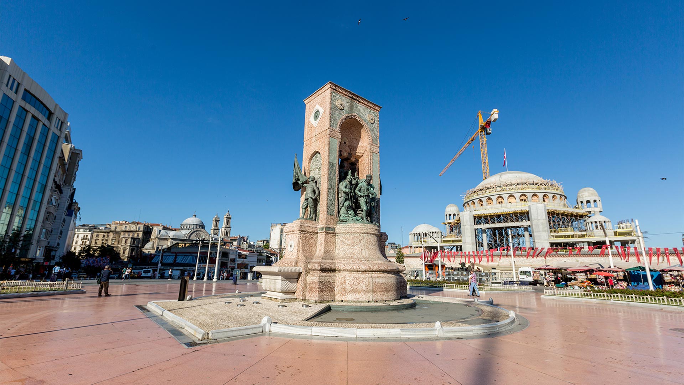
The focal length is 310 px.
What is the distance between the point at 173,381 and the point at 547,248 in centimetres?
5928

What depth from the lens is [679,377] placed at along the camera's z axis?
5020 mm

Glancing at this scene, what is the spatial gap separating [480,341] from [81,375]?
7.43 meters

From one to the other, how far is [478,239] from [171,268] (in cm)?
6461

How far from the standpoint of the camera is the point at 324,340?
22.8ft

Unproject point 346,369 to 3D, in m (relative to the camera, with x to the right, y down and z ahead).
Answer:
(0.08, 2.91, 5.16)

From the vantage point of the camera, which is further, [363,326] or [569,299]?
[569,299]

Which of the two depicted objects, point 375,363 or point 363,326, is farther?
point 363,326

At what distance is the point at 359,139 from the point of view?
17188mm

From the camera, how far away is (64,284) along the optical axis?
18.6 meters

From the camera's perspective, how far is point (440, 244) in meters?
70.1

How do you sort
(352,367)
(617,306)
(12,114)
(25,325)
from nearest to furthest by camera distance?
(352,367), (25,325), (617,306), (12,114)

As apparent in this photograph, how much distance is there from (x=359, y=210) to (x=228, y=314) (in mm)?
7243

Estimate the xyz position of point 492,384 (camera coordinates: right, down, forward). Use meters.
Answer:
(2.18, 2.79, 4.54)

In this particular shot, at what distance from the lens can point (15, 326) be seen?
7.93 m

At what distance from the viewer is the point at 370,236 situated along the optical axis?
13.6 metres

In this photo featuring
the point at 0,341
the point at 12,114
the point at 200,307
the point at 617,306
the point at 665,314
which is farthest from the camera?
the point at 12,114

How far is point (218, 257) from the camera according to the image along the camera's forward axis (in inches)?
1479

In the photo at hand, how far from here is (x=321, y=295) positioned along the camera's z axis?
12.2 metres

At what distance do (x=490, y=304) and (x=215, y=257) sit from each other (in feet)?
224

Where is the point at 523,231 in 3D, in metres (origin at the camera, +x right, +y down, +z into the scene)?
(37.21, 7.91, 64.00)

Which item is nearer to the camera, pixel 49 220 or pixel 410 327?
pixel 410 327

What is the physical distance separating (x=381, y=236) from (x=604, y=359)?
994cm
